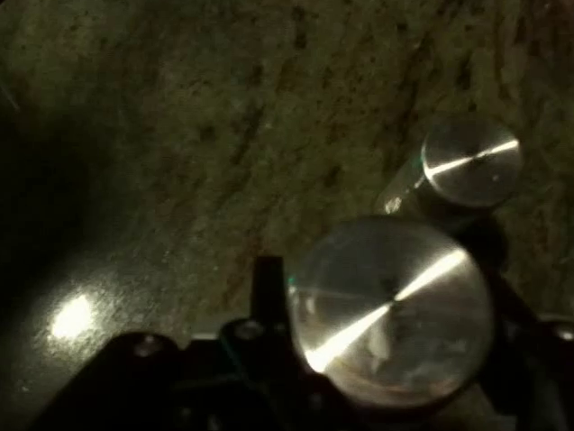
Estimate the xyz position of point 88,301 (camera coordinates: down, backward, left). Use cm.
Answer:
(4.4, -33.3, 10.2)

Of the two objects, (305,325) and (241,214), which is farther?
(241,214)

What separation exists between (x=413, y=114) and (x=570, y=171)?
3.75 inches

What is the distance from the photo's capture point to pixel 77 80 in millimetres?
368

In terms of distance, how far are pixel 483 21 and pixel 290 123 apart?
0.456 ft

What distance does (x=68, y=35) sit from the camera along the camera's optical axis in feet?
1.232

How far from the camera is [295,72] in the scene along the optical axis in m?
0.386

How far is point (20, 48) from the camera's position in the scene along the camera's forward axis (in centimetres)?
36.9

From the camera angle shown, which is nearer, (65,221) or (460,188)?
(460,188)

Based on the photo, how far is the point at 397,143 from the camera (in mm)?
381

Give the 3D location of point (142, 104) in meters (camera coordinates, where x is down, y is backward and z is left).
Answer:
(-0.062, -0.368, 0.081)

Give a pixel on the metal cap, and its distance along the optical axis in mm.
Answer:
(393,316), 141 mm

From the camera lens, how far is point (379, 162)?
1.234 ft

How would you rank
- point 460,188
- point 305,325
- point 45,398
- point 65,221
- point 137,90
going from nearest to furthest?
point 305,325, point 460,188, point 45,398, point 65,221, point 137,90

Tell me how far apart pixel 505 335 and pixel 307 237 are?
22.3 centimetres

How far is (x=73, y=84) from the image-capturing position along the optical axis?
36.7 centimetres

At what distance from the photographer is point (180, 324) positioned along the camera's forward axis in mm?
336

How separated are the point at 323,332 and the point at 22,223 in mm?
249
